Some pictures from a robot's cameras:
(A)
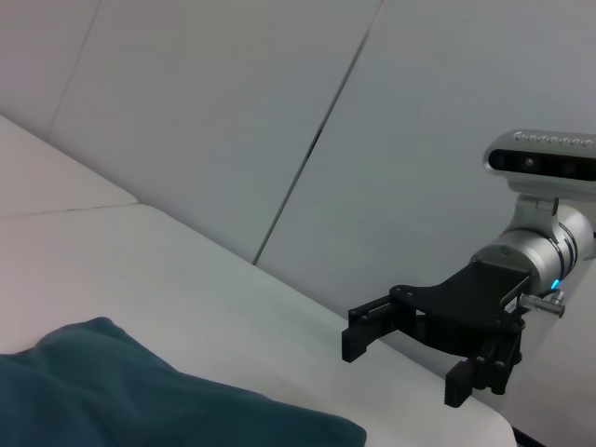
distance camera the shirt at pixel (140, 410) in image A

381mm or so.

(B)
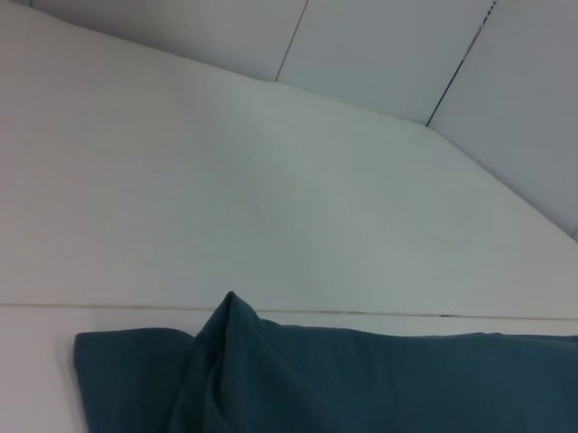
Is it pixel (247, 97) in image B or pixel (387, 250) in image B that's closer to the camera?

It's pixel (387, 250) in image B.

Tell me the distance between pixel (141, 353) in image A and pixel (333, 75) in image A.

They're about 490mm apart.

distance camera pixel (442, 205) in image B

Depth: 765mm.

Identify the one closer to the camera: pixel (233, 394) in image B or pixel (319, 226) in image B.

That's pixel (233, 394) in image B.

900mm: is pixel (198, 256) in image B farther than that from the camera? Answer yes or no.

No

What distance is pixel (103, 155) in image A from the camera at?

About 881mm.

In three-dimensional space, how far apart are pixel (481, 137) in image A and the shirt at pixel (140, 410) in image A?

roughly 550mm

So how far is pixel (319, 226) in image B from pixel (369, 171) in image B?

238mm

